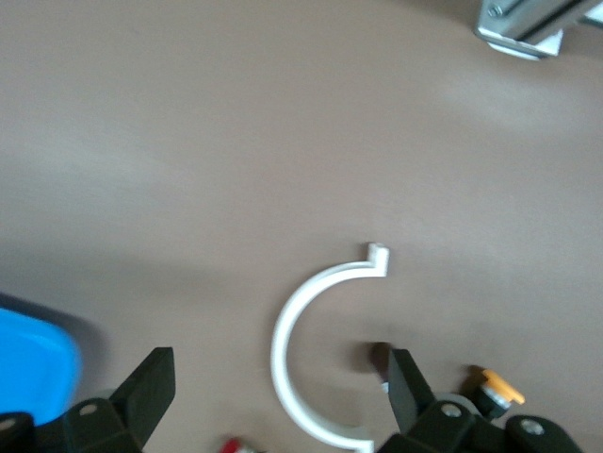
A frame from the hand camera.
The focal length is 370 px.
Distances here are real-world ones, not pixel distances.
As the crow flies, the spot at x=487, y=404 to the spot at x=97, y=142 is 41.6 centimeters.
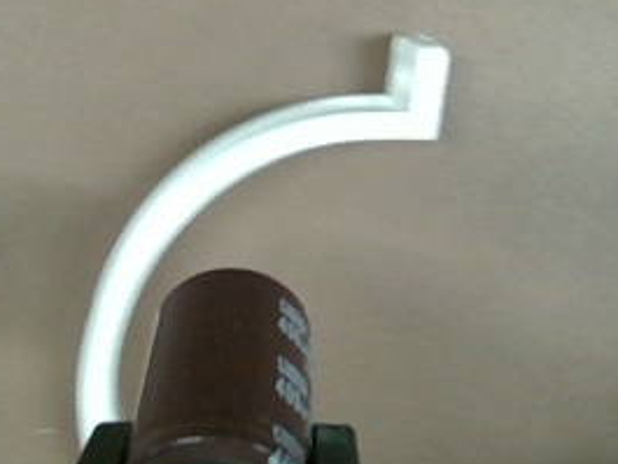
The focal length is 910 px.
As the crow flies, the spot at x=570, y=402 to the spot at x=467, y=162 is 8.7 centimeters.
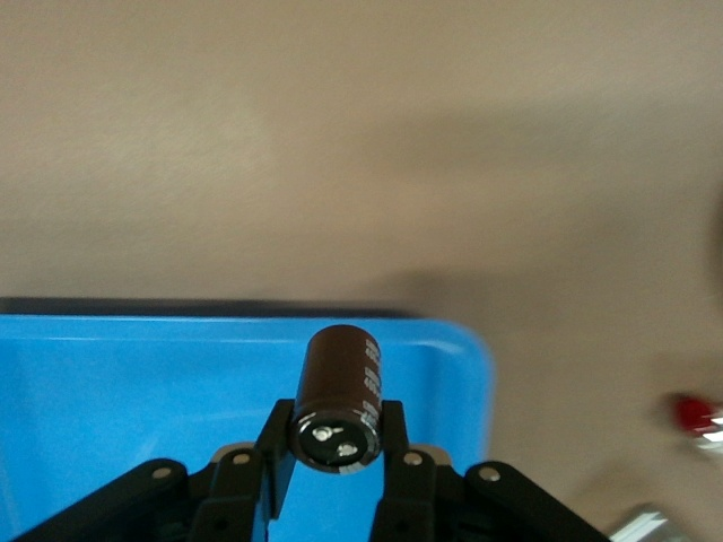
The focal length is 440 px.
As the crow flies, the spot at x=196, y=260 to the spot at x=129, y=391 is 9.8 centimeters.
